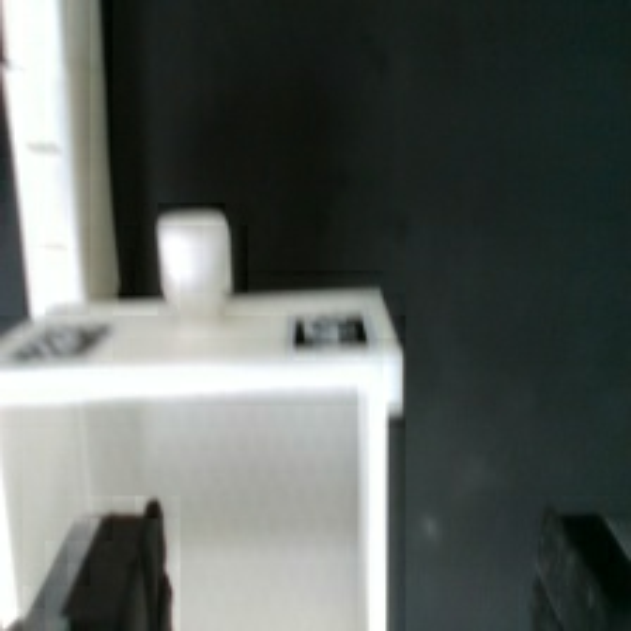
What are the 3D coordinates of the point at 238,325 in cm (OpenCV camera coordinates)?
(-2.3, 0.2, 12.5)

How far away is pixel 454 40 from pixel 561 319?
8.6cm

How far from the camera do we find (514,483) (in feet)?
0.699

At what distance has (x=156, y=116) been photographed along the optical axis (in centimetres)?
18.7

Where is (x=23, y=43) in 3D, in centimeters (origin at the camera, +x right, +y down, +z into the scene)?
(-10.5, -5.3, 15.7)

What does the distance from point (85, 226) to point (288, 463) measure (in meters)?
0.097

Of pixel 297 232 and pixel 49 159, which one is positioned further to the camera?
pixel 297 232

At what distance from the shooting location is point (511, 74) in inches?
7.26

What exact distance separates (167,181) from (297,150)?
0.056 metres

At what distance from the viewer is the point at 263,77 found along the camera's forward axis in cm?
18.4

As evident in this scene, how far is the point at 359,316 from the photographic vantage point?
0.128m

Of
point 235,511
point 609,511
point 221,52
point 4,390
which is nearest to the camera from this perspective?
point 4,390

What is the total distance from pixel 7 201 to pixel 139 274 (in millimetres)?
57

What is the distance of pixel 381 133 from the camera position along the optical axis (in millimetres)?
188

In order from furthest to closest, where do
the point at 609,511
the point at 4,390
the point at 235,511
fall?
the point at 609,511
the point at 235,511
the point at 4,390

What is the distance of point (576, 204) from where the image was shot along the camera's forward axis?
19.3 cm

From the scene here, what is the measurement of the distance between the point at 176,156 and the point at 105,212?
3.2 centimetres

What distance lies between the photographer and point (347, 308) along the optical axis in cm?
13.5

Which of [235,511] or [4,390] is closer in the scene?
[4,390]

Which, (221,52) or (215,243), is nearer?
(215,243)

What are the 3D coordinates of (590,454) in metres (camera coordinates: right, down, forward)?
(0.127, 0.038, 0.211)

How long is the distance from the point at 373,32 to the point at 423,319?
2.88 inches

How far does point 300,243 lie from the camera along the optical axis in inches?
7.68
